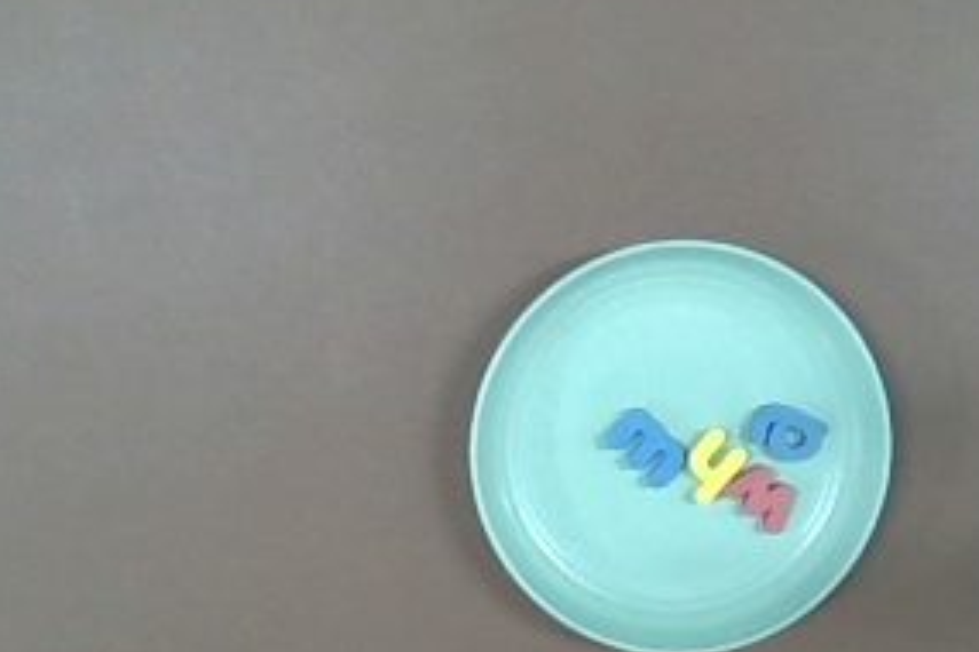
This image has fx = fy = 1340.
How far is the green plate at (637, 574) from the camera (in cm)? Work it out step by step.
Actual span ≈ 20.1 cm
Edges: (468, 449), (891, 449)
Span in the image = 891 - 468 = 423 px
Distance from the camera = focal length · actual span / span in the image = 1340 · 20.1 / 423 = 63.7 cm
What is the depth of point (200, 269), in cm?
63.8
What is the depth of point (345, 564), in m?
0.662
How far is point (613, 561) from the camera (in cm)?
66.1
